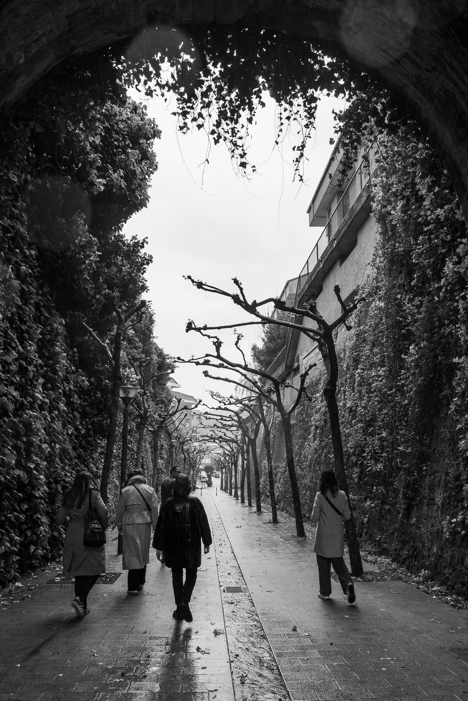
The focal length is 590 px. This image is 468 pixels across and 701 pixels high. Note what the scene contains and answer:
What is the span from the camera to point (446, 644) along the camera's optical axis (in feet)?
18.2

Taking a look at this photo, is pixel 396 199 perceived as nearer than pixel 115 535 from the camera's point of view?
Yes

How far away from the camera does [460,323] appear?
746 centimetres

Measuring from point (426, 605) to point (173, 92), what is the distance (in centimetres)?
659

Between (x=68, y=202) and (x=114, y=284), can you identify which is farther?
(x=114, y=284)

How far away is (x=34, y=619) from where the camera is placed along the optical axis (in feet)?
22.0

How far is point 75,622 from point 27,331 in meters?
5.33

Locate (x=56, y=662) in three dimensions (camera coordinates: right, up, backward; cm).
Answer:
(-153, -269, -504)

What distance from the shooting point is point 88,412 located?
581 inches

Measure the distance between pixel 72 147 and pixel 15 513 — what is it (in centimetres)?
671

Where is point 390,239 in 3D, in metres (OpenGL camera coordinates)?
(3.20, 2.28, -12.00)

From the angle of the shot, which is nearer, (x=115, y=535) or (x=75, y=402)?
(x=75, y=402)

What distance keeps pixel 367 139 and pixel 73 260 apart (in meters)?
8.44

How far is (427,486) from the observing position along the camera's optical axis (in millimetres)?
9578

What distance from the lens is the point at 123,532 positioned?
8336 mm

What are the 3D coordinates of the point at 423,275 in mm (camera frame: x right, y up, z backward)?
(3276, 1302, -10125)

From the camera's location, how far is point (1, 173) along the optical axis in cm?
563

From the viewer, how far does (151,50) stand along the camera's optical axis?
17.0ft

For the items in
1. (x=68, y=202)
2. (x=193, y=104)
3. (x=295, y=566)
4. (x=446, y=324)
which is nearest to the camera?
(x=193, y=104)

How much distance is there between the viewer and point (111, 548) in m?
13.7

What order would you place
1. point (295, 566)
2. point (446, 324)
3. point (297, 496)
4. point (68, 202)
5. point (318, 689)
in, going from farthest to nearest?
point (297, 496), point (68, 202), point (295, 566), point (446, 324), point (318, 689)

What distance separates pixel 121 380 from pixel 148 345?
67.6ft

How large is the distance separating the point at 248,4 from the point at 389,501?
926cm
